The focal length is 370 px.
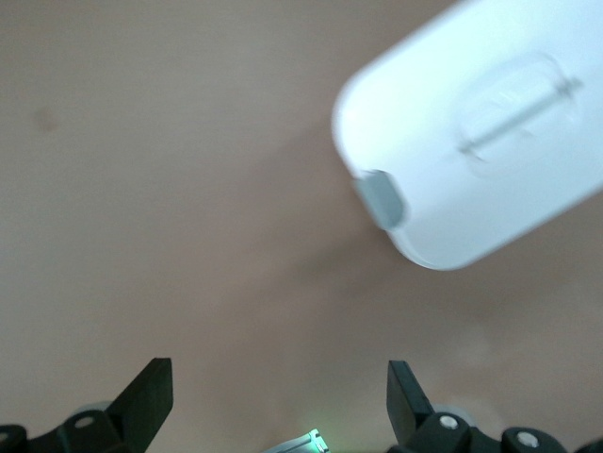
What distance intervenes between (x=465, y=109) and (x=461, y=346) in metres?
0.417

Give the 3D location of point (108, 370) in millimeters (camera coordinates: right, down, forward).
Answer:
(-326, 233, 604)

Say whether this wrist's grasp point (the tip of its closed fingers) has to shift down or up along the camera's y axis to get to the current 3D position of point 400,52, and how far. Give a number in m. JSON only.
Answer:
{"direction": "up", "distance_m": 0.234}

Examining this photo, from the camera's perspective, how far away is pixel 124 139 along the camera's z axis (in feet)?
1.663

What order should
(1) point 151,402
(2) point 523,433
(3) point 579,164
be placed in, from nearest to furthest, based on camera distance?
(2) point 523,433, (1) point 151,402, (3) point 579,164

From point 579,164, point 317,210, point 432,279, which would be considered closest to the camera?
point 579,164

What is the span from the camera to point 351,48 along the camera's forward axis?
48.7 cm

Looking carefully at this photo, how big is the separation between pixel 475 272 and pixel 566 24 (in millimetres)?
352

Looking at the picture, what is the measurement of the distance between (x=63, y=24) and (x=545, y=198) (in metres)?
0.623

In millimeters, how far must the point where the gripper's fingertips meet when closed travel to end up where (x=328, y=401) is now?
532

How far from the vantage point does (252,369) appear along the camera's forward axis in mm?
614

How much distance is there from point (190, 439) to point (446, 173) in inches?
24.34

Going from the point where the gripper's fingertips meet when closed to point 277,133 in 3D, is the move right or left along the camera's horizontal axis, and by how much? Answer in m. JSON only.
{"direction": "left", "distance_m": 0.028}

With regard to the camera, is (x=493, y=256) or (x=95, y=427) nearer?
(x=95, y=427)

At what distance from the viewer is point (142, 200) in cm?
53.1

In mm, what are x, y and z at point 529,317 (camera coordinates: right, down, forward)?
(376, 145, 606)

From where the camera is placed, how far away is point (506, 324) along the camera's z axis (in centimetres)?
60.7

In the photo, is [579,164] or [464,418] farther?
[464,418]

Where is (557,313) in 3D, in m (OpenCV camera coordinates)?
(0.424, 0.139, 0.606)

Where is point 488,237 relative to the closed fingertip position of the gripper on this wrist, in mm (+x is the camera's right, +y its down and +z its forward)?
(218, -55, 246)

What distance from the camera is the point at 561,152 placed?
1.261ft

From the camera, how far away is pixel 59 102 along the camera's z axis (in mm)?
490

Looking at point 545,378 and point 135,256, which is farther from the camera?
point 545,378

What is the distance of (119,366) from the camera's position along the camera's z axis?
603mm

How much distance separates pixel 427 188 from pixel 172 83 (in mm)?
359

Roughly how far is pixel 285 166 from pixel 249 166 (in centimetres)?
5.3

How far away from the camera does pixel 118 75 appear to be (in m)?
0.484
